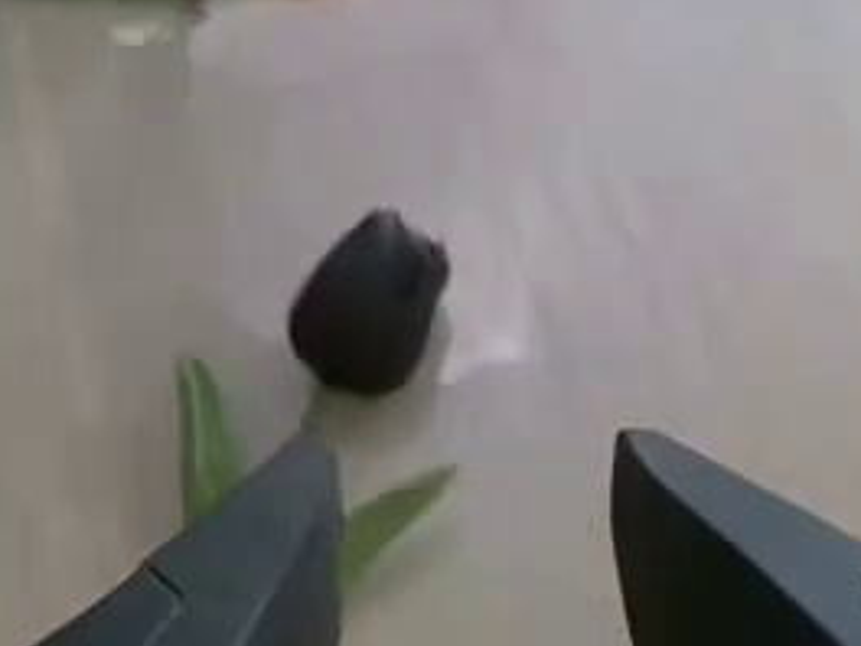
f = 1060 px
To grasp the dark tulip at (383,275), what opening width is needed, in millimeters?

33 mm

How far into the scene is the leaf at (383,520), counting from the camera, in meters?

0.258 m

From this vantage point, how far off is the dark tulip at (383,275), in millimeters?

260 mm

